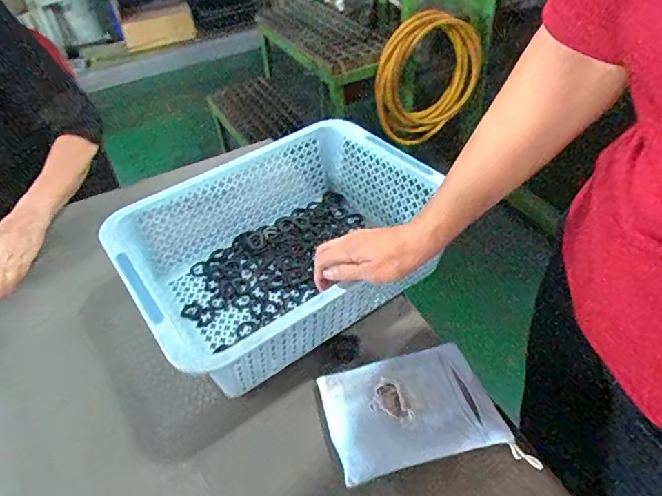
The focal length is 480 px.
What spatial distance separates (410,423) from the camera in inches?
18.79

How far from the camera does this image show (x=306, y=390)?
53.1 centimetres

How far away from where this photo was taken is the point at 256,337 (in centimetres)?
44.4

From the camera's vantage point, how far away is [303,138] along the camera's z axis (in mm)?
725

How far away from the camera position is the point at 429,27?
1503mm

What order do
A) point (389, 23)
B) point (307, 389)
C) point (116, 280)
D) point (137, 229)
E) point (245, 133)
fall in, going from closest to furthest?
point (307, 389)
point (137, 229)
point (116, 280)
point (245, 133)
point (389, 23)

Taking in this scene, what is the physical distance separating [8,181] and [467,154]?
1.008 metres

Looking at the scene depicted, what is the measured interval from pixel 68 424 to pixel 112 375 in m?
0.070

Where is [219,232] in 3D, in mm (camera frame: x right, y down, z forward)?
(-167, -23, 700)

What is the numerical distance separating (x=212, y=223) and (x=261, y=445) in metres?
0.325

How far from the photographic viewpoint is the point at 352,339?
58.5cm

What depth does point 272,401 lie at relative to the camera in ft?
1.722

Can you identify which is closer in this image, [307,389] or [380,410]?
[380,410]

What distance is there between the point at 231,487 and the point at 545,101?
45.2 cm

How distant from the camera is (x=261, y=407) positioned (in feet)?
1.708

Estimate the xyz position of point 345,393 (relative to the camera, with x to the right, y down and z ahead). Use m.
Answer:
(0.015, 0.151, 0.497)

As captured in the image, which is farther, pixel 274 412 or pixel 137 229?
pixel 137 229

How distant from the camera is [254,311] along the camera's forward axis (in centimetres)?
62.0

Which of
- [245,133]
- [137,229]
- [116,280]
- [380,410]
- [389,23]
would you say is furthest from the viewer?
[389,23]

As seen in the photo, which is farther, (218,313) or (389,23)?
(389,23)

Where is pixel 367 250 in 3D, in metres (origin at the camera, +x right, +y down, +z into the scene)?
(0.035, 0.002, 0.472)

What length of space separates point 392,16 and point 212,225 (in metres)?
2.155

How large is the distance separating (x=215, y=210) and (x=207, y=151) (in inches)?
65.99
